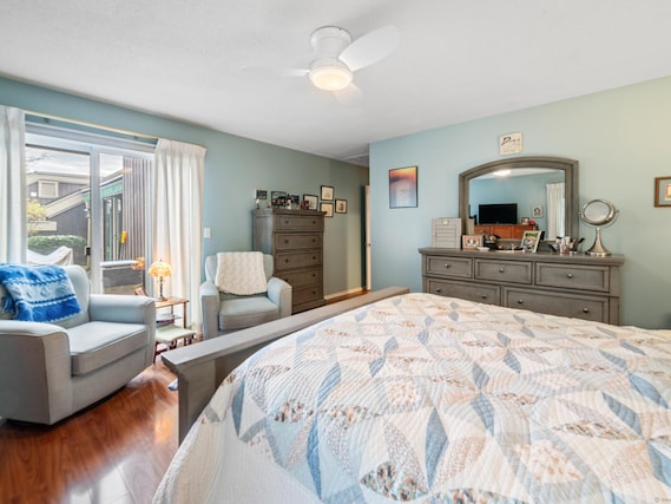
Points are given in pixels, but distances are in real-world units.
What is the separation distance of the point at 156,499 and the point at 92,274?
2.75m

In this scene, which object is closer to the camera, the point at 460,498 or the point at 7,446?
the point at 460,498

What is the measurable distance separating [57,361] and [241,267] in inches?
72.6

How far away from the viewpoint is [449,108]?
3078mm

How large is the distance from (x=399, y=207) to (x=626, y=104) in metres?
2.28

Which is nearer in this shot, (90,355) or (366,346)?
(366,346)

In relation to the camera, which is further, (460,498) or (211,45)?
(211,45)

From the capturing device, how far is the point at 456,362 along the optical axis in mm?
1061

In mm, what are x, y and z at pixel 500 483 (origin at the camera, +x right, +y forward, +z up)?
(326, 618, -456)

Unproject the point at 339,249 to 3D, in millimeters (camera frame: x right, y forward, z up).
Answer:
(64, 5465, 43)

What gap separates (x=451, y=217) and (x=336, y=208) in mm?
2261

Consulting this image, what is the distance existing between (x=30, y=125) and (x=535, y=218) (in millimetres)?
4563

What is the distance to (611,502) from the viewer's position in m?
0.56

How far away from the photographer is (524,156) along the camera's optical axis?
3.12 meters

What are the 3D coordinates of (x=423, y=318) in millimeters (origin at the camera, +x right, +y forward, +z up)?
(443, 1570, -329)

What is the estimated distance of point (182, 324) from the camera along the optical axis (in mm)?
3507

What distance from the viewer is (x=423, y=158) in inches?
150

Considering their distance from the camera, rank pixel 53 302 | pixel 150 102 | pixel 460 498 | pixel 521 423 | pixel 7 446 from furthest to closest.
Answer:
pixel 150 102 > pixel 53 302 > pixel 7 446 > pixel 521 423 > pixel 460 498

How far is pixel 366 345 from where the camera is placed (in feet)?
4.00

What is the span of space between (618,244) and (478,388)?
275 centimetres

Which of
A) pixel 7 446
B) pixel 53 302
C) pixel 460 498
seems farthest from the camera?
pixel 53 302

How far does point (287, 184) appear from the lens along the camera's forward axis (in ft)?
15.2

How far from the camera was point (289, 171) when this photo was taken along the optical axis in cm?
464
